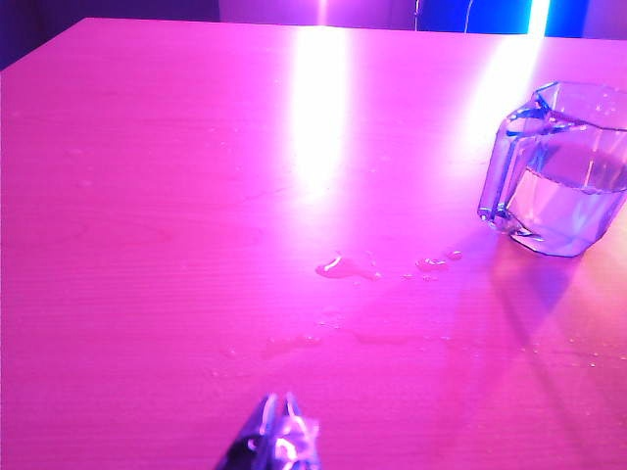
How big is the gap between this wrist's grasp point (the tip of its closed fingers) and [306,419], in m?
0.131

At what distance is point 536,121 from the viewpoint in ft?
0.894

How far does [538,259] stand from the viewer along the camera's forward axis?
12.47 inches

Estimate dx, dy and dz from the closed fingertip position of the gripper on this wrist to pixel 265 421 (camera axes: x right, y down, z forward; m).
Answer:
(-0.018, 0.050, 0.116)

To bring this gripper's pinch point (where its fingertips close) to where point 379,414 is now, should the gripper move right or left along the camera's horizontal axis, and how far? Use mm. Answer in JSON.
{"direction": "right", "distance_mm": 38}

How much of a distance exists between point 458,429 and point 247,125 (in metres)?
0.358

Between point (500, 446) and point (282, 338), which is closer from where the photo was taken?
point (500, 446)

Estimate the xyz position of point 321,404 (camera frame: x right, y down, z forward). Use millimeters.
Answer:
(0, 84, 221)

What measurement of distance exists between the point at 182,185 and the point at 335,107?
0.224m

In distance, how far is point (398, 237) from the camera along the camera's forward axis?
0.328 m

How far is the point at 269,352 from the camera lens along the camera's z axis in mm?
244

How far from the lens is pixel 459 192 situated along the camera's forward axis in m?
0.383

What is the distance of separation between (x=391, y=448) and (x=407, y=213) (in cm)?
19.1

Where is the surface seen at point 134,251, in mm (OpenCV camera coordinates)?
(-127, 10, 304)

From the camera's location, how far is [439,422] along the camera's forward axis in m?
0.217

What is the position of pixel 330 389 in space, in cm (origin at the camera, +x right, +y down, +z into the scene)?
(0.4, 7.8, 22.8)

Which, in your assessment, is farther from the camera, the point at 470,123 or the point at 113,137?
the point at 470,123

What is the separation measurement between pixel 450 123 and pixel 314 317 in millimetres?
325

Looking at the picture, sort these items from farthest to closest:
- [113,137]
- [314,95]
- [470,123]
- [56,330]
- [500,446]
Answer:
1. [314,95]
2. [470,123]
3. [113,137]
4. [56,330]
5. [500,446]

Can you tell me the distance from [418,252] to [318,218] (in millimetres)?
80

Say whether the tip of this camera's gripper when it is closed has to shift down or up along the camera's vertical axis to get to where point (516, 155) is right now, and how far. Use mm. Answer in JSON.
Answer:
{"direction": "up", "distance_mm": 88}

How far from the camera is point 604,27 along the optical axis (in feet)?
4.335

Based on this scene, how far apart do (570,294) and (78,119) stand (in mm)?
471

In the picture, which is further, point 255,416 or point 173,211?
point 173,211

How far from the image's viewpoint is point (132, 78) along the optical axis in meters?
0.555

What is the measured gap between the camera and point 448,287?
0.952 ft

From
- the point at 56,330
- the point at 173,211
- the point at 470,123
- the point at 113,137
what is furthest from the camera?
the point at 470,123
